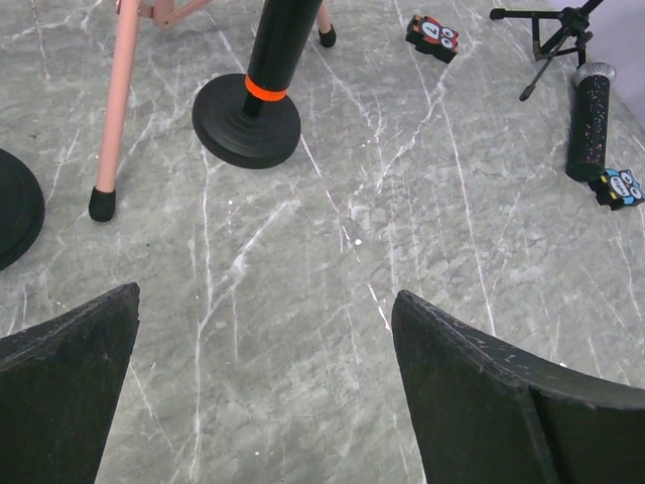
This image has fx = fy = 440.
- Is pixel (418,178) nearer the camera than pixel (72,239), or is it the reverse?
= pixel (72,239)
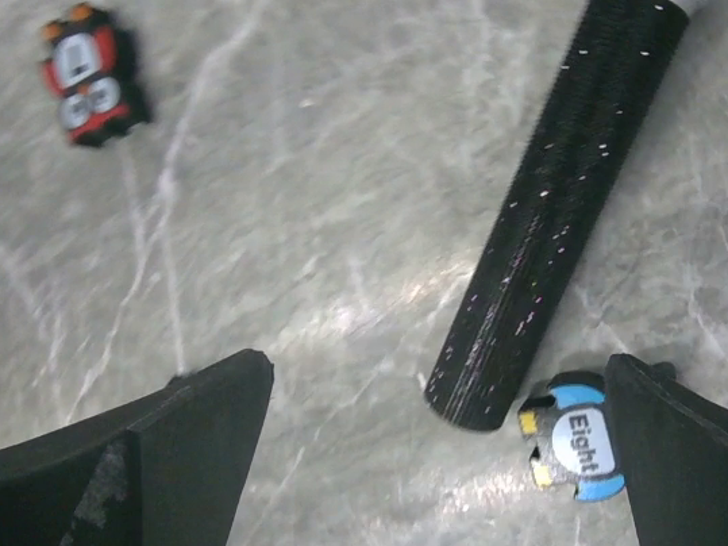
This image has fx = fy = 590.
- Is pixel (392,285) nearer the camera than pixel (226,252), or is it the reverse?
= pixel (392,285)
